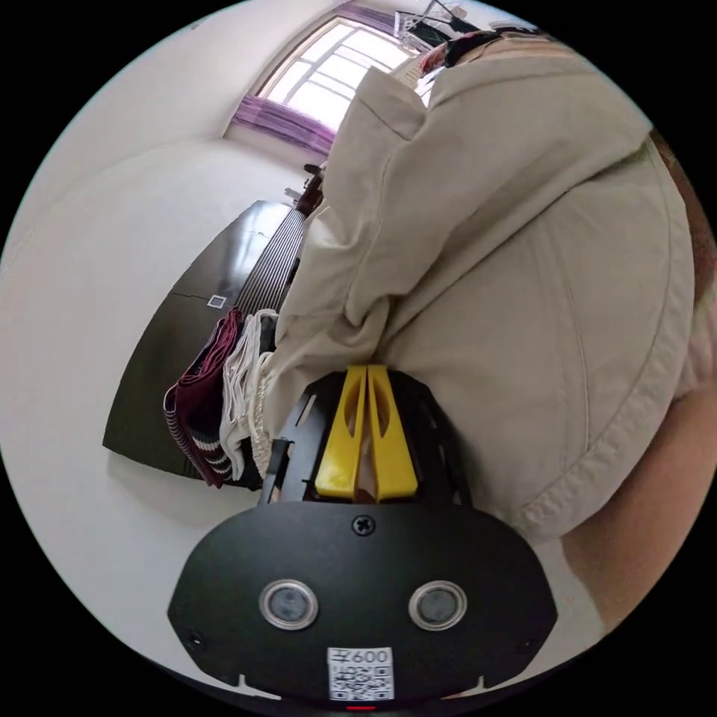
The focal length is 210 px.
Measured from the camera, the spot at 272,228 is 1.705 metres away.
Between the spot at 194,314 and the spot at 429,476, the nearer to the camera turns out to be the spot at 429,476.
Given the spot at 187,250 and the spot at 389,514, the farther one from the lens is the spot at 187,250.
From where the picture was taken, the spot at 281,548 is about 0.039 metres away.
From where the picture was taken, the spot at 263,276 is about 1.373 metres away.
